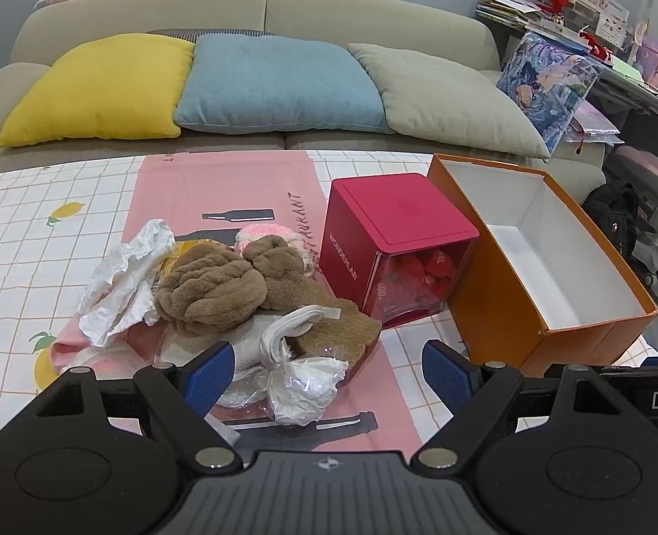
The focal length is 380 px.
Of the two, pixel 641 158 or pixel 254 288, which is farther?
pixel 641 158

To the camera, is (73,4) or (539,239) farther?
(73,4)

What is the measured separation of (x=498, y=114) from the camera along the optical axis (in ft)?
2.509

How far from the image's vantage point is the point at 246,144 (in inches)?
27.14

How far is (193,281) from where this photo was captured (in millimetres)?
284

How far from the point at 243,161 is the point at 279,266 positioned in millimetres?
361

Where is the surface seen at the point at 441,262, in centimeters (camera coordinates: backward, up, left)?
(-37.1, 0.5, -11.2)

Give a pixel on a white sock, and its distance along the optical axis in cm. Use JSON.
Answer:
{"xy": [286, 329], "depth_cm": 28.5}

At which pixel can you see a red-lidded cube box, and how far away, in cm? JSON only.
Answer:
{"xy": [393, 243], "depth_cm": 32.5}

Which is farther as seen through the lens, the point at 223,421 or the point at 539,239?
the point at 539,239

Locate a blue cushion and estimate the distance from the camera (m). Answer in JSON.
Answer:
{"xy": [276, 80], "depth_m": 0.671}

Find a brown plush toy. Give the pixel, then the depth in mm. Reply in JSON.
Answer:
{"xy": [215, 284], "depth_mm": 290}

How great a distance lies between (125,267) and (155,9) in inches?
47.35

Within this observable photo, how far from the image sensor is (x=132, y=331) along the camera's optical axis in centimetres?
35.3

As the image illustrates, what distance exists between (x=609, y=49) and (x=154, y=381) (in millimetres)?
2198

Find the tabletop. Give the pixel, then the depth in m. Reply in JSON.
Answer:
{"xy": [11, 243], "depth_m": 0.404}

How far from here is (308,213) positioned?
1.750ft

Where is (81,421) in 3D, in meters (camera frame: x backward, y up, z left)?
(-0.063, -0.033, 0.052)

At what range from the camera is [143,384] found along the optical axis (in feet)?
0.282

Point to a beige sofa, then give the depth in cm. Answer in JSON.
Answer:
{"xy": [265, 9], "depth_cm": 108.4}

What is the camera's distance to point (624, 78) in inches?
38.44

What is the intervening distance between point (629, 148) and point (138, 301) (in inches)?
74.04

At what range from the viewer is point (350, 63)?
2.603 ft
